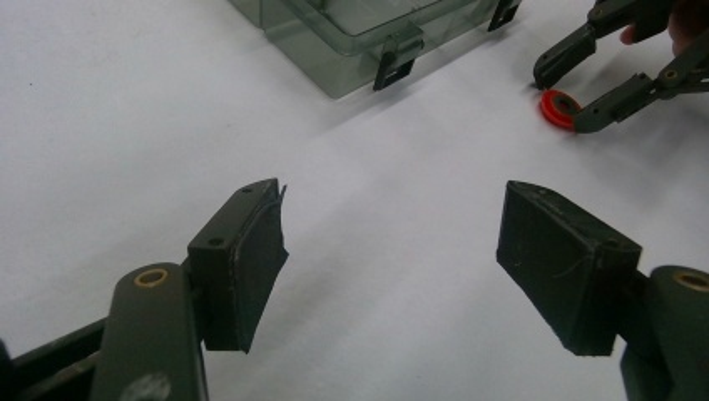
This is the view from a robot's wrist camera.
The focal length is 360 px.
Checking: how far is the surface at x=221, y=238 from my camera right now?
I'd say 7.3 cm.
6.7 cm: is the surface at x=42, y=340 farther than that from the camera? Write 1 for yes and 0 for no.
1
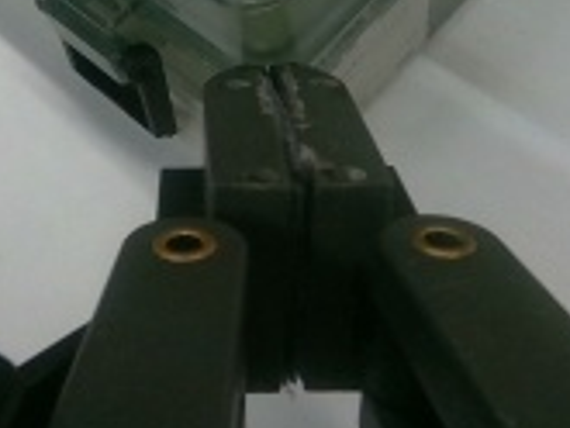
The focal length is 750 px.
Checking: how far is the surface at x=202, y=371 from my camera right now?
I'd say 6.0 cm.
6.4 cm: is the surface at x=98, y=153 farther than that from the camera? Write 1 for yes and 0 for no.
1
